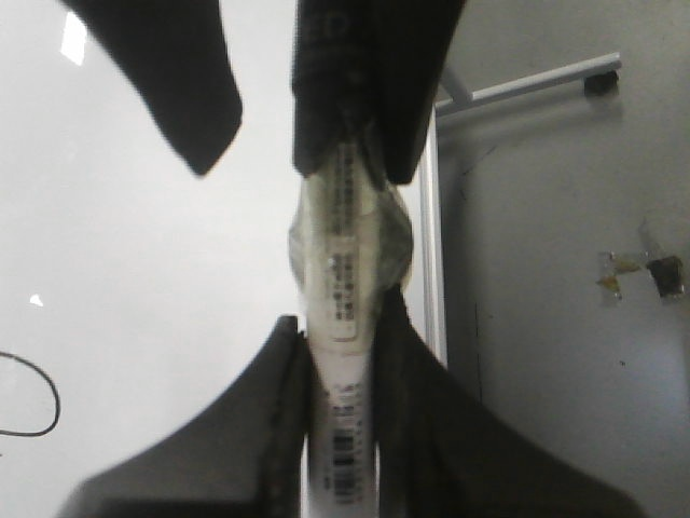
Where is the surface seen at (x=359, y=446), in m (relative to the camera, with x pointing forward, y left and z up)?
(0.112, -0.003, -0.044)

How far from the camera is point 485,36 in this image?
1.28 m

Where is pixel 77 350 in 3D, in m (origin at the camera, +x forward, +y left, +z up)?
(0.290, 0.146, -0.063)

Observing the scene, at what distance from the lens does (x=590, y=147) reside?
42.83 inches

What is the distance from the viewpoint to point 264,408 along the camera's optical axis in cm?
8.2

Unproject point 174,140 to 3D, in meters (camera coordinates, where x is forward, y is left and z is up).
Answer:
(0.126, 0.041, 0.022)

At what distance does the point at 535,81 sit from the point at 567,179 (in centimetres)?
21.7

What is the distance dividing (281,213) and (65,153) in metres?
0.13

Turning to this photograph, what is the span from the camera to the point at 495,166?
3.888ft

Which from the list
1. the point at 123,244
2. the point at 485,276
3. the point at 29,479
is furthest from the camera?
the point at 485,276

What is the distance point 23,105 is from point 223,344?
0.594 ft

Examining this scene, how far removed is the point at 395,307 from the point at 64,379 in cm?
24.3

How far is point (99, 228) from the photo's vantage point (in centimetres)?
30.9

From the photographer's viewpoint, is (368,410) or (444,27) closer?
(444,27)

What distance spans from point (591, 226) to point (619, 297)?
5.83 inches

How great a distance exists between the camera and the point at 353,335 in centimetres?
10.6

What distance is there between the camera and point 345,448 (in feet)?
0.36

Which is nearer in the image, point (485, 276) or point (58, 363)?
point (58, 363)

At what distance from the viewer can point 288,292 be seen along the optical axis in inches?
13.65

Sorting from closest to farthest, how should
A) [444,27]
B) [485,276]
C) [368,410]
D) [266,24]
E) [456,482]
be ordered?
[456,482], [444,27], [368,410], [266,24], [485,276]

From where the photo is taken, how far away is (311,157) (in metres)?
0.10

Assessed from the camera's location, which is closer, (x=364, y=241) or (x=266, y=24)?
(x=364, y=241)

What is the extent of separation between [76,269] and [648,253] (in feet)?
3.21
